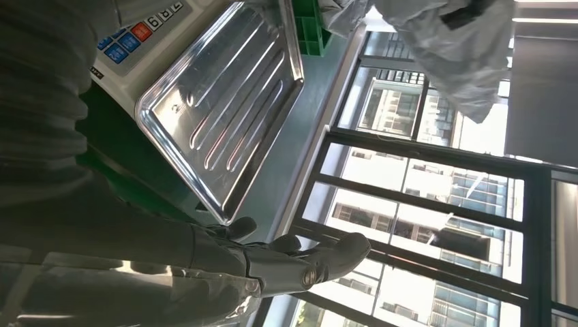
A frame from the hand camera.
- Which one is more in the foreground, point column 292, row 24 or point column 142, row 196?
- point column 142, row 196
- What's the camera's distance to point column 269, row 22? No need to be exact.
- 44 centimeters
